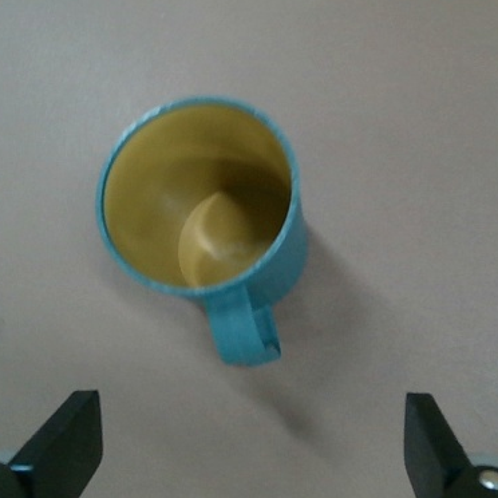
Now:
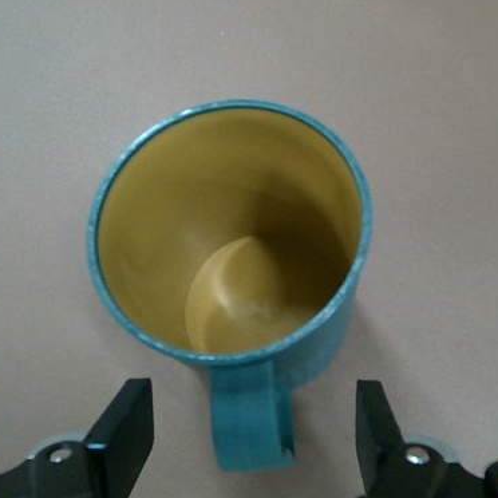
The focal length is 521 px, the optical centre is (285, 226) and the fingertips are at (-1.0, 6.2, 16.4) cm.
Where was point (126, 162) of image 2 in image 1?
[113, 161]
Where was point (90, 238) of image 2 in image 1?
[100, 222]
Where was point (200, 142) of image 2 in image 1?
[164, 134]
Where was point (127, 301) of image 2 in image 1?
[135, 261]
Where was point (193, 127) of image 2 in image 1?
[157, 126]
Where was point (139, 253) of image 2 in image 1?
[136, 224]
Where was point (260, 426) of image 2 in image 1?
[245, 333]
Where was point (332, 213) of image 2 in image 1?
[273, 165]
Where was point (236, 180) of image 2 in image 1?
[197, 155]
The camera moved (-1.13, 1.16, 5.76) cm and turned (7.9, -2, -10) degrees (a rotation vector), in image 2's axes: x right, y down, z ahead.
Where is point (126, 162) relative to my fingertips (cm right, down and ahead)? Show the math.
Same point in image 1: (113, 161)
Lens distortion: small
With the camera's turn undone = (113, 161) rotated by (-7.9, 2, 10) degrees = (142, 206)
Shift in y = 206 - 162 = 44 px
Pixels from centre = 206 - 226 = -20 px
Depth = (focal length · move down - pixels from centre · move ahead) / shift = (521 · 1.16 - (-20) · 5.76) / 44 = (604.36 - (-115.2)) / 44 = 719.56 / 44 = 16.4 cm
Right of the camera = (x - centre x) · depth / focal length = (126 - 285) · 16.4 / 521 = -5.0 cm
Down from the camera = (y - centre y) · depth / focal length = (162 - 226) · 16.4 / 521 = -2.0 cm
From the fingertips = (right, down, depth) - fingertips = (-5.0, -2.0, 16.4) - (-1.0, 6.2, 16.4) = (-4.0, -8.2, 0.0) cm
Is that point where the fingertips would close? no
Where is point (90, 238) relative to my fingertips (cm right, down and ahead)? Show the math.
Same point in image 1: (100, 222)
Lens distortion: small
With the camera's turn undone = (100, 222) rotated by (-7.9, 2, 10) degrees = (117, 263)
Shift in x = 117 - 90 = 27 px
Pixels from centre = 117 - 285 = -168 px
Depth = (focal length · move right - pixels from centre · move ahead) / shift = (521 · (-1.13) - (-168) · 5.76) / 27 = (-588.73 - (-967.68)) / 27 = 378.95 / 27 = 14.0 cm
Right of the camera = (x - centre x) · depth / focal length = (90 - 285) · 14.0 / 521 = -5.2 cm
Down from the camera = (y - centre y) · depth / focal length = (238 - 226) · 14.0 / 521 = 0.3 cm
From the fingertips = (right, down, depth) - fingertips = (-5.2, 0.3, 14.0) - (-1.0, 6.2, 16.4) = (-4.2, -5.9, -2.4) cm
Is that point where the fingertips would close? no
